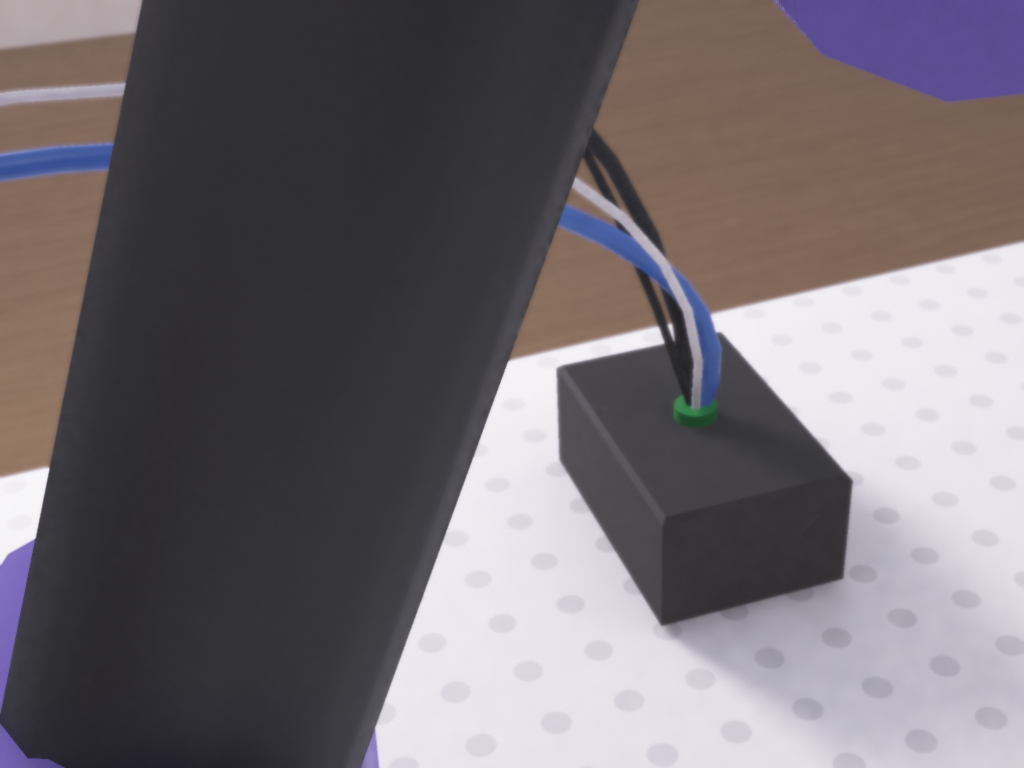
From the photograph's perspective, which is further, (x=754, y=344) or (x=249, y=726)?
(x=754, y=344)

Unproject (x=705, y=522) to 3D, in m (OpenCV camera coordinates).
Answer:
(0.065, 0.046, 0.506)

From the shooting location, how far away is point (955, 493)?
1.914 feet

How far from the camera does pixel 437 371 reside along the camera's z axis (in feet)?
0.703

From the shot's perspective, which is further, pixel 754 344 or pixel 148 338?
pixel 754 344

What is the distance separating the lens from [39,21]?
2.909 m

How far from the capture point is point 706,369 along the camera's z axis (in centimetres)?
54.4

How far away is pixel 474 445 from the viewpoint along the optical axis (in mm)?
242

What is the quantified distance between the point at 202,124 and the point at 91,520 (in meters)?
0.068

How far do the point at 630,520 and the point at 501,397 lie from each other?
13.6 centimetres

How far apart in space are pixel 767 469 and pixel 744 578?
0.128ft

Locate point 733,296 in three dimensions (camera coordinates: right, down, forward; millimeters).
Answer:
(292, -115, 1989)

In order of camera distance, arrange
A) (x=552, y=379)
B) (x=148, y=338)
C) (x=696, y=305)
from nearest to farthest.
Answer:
1. (x=148, y=338)
2. (x=696, y=305)
3. (x=552, y=379)

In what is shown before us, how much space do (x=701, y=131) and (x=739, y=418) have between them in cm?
195.4

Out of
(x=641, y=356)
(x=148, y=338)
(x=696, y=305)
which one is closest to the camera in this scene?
(x=148, y=338)

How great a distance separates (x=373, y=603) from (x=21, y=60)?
9.343 ft

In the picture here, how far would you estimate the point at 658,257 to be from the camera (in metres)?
0.475

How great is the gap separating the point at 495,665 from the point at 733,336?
0.772 feet

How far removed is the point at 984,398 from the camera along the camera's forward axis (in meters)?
0.637

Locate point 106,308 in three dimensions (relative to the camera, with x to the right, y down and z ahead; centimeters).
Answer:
(-5.8, -1.1, 21.7)

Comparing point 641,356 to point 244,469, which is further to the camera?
point 641,356

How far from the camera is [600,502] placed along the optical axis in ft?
1.855

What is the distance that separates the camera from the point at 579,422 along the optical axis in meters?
0.571
